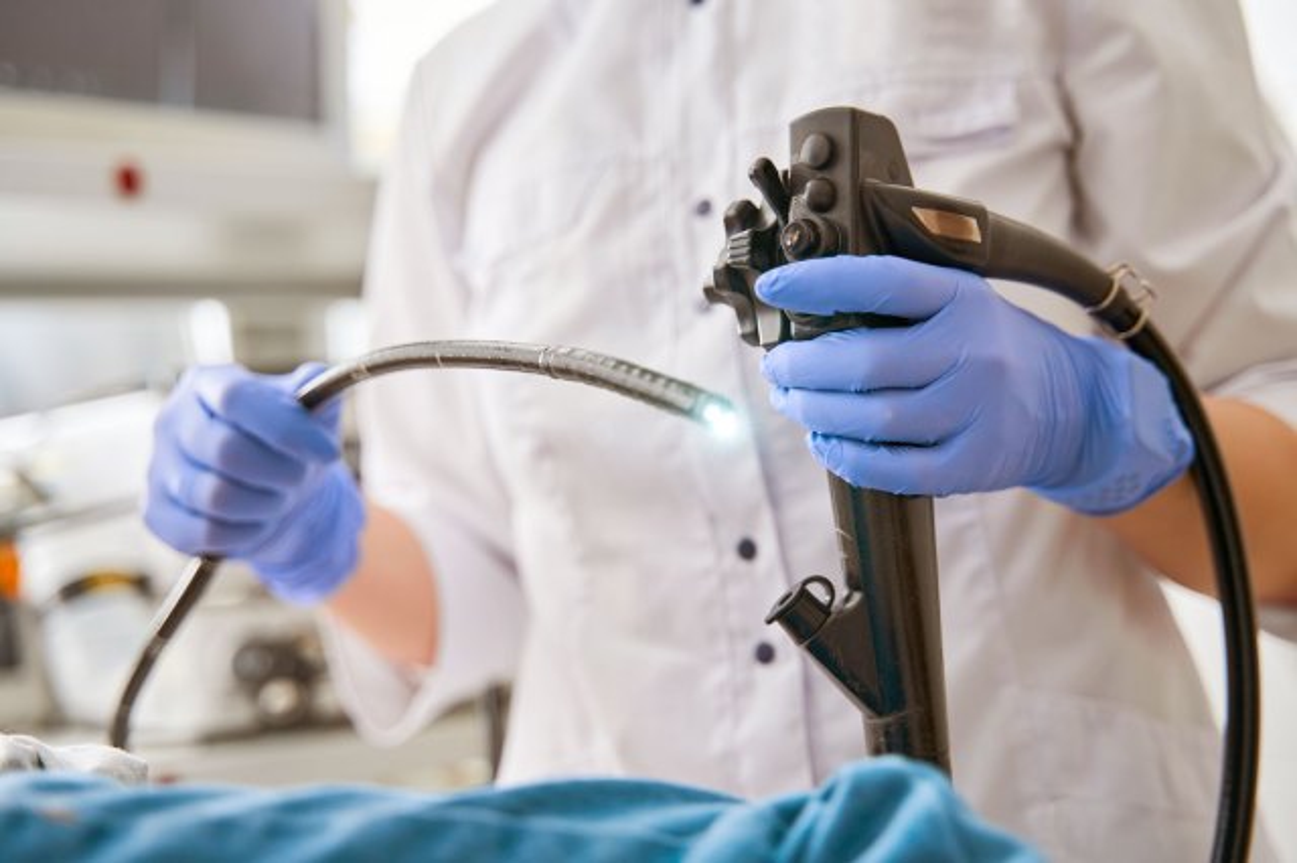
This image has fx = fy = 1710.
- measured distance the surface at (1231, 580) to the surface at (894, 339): 7 inches
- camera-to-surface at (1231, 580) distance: 27 inches
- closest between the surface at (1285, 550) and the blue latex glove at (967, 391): The blue latex glove at (967, 391)
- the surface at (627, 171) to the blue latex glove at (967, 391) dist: 11 inches
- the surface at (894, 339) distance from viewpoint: 26 inches
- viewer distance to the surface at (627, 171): 34 inches
